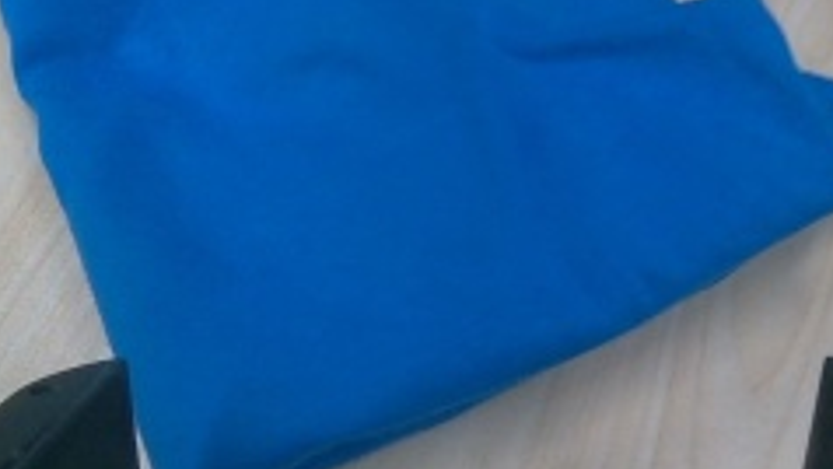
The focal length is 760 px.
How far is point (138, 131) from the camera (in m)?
0.153
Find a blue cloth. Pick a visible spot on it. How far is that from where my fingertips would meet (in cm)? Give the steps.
Where the fingertips would meet: at (457, 393), depth: about 11.4 cm
Blue cloth: at (414, 148), depth: about 14.5 cm
Ahead = object depth - fingertip depth = 14.5 - 11.4 = 3.1 cm
Right of the fingertips: about -0.5 cm
Down from the fingertips: about -4.5 cm
Total distance = sqrt(ahead^2 + right^2 + down^2) = sqrt(3.1^2 + (-0.5)^2 + (-4.5)^2) = 5.5 cm
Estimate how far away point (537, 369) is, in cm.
13.1
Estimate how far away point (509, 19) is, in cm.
17.3
